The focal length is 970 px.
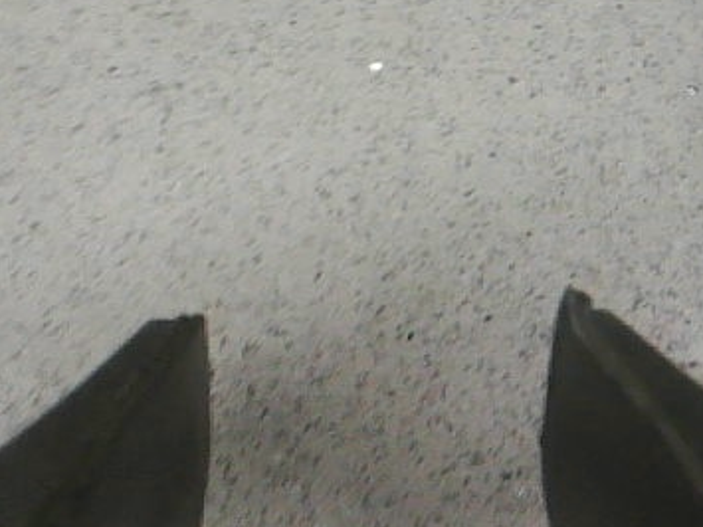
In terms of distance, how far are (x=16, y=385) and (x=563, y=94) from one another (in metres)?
0.202

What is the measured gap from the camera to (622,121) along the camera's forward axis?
1.092ft

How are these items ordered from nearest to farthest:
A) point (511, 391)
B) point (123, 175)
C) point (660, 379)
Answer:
point (660, 379) < point (511, 391) < point (123, 175)

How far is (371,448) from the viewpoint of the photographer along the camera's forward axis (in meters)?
0.300

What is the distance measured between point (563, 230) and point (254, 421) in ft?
0.382

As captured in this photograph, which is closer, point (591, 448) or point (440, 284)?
point (591, 448)

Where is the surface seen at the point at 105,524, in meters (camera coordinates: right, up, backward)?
(-0.021, -0.022, -0.087)

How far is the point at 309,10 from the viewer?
0.346 m

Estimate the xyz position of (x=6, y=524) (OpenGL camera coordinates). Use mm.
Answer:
(-26, -19, -76)

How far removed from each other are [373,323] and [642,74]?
13.2 cm

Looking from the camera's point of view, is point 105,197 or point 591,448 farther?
point 105,197

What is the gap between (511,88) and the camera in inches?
13.25

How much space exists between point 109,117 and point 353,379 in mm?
122

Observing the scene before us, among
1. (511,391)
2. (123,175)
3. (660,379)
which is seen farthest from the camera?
(123,175)

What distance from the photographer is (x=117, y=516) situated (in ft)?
0.294

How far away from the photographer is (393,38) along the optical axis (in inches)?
13.47

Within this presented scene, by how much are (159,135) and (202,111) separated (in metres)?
0.017

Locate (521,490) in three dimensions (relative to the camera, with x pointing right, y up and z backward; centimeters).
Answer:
(5.1, -6.6, -29.7)

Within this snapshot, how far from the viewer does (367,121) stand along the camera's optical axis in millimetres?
332

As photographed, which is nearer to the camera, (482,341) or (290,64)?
(482,341)

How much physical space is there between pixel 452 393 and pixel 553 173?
0.082 metres

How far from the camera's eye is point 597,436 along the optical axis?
104mm

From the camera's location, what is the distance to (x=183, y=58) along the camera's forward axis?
0.339 m
